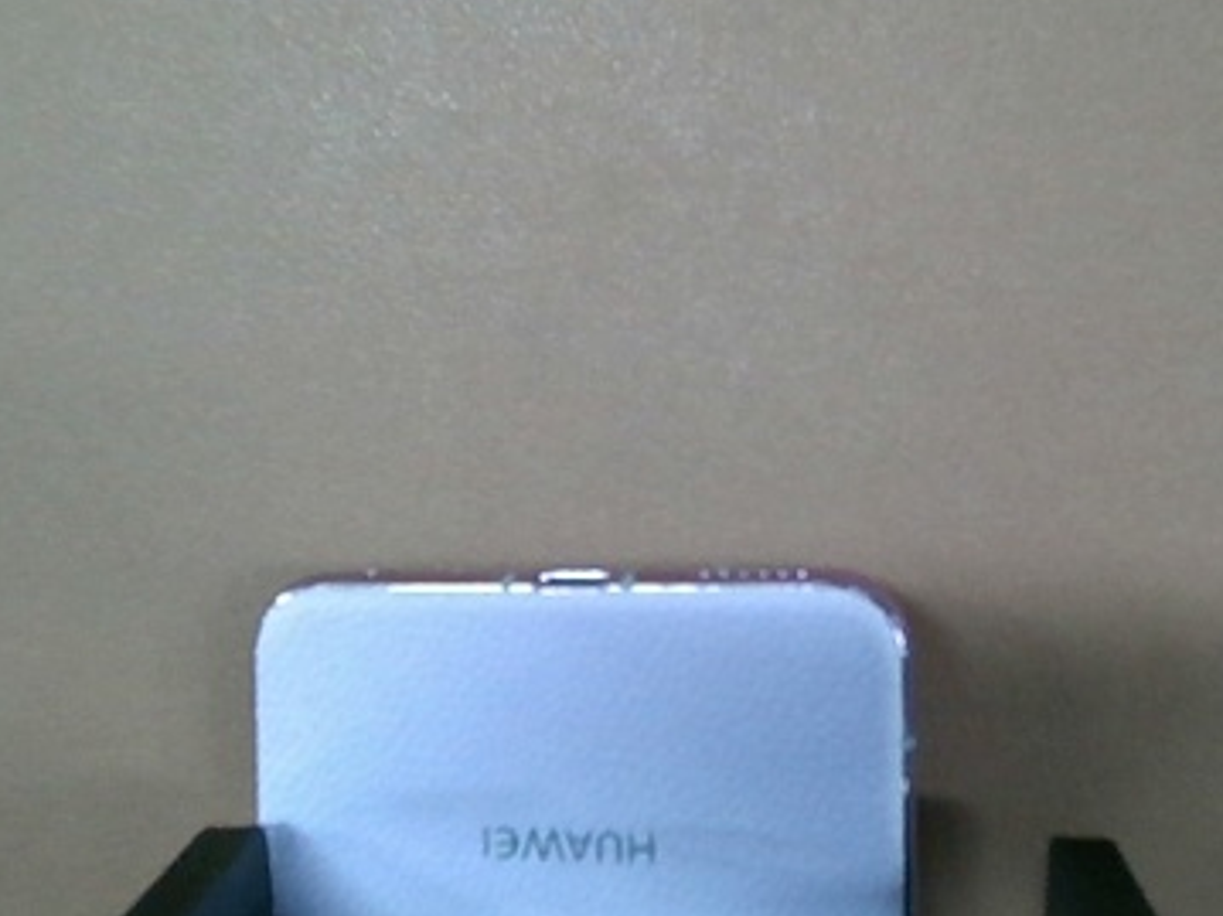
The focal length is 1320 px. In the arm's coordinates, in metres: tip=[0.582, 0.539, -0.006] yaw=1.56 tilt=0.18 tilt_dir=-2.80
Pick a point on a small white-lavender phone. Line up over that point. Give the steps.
Small white-lavender phone: pixel (580, 897)
Going straight down, the gripper lands at: (671, 869)
Error right in the picture ~ -0.007 m
Error up in the picture ~ 0.003 m
Picture right, in the arm's axes = (cos(yaw), sin(yaw)) = (cos(1.56), sin(1.56)) = (0.011, 1.000)
Picture up, in the arm's axes = (-sin(yaw), cos(yaw)) = (-1.000, 0.011)
Move = error right * picture right + error up * picture up = -0.007 * (0.011, 1.000) + 0.003 * (-1.000, 0.011) = (-0.003, -0.007) m
Target = tip + move = (0.582, 0.539) + (-0.003, -0.007) = (0.579, 0.532) m
Distance to move = sqrt((-0.003)**2 + (-0.007)**2) = 0.008 m
Already lined up (within 0.02 m)? 0.008 < 0.02, so yes
